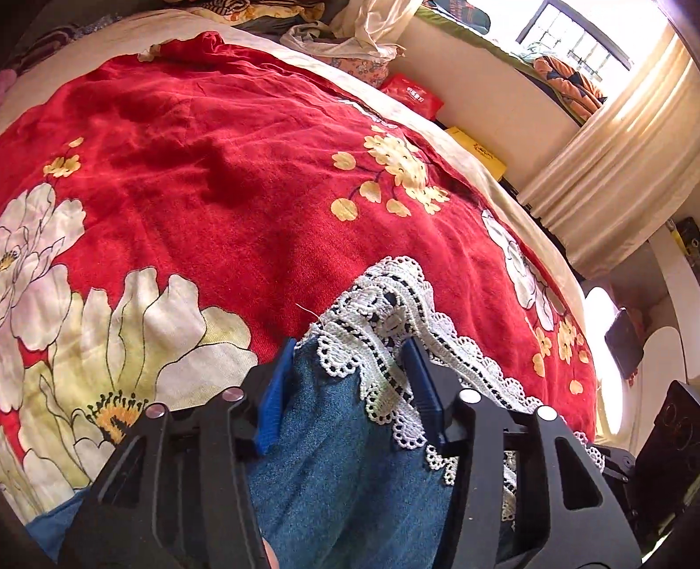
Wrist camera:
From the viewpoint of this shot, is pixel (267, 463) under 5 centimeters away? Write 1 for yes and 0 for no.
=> 0
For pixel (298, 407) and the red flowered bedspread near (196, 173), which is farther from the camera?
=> the red flowered bedspread near (196, 173)
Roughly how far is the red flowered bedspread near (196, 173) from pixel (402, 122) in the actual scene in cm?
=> about 23.3 centimeters
